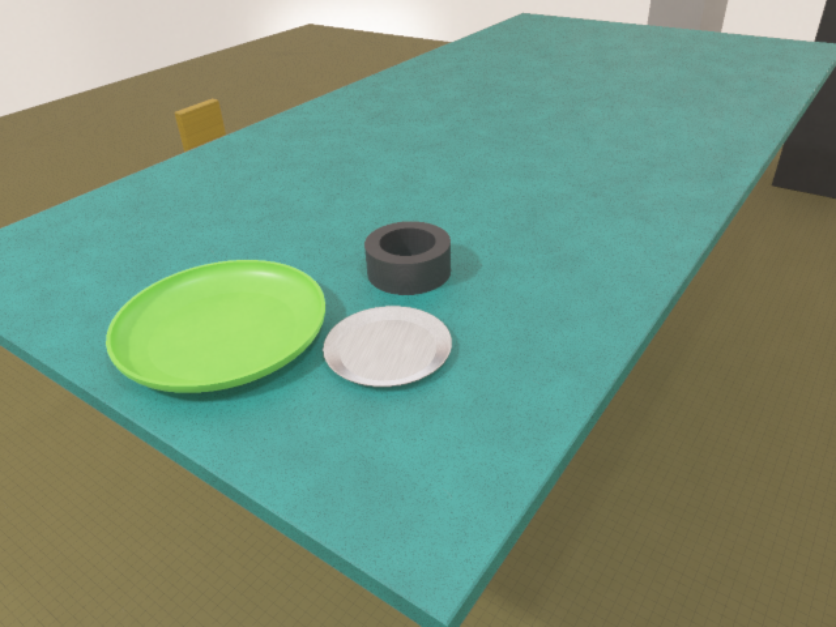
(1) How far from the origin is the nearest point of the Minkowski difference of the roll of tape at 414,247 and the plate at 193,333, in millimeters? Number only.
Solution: 76
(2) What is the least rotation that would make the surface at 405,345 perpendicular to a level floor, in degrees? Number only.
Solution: 90
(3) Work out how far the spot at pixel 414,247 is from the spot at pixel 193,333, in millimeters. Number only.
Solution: 320
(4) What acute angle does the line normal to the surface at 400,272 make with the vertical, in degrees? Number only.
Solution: 90
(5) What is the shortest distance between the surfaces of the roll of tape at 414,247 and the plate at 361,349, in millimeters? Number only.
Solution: 41
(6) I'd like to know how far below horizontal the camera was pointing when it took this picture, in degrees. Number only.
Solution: 36
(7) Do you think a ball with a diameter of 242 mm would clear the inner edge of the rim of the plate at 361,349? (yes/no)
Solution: no
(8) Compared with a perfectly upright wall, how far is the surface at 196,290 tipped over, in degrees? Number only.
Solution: 68
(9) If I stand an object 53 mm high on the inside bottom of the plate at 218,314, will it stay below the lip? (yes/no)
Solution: no
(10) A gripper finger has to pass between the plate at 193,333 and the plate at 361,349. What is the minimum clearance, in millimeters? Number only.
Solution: 12
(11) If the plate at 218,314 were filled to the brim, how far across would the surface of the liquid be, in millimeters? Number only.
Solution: 247
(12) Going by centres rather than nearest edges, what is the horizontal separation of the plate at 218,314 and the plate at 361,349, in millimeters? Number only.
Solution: 209
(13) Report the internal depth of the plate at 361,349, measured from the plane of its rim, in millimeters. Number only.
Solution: 8
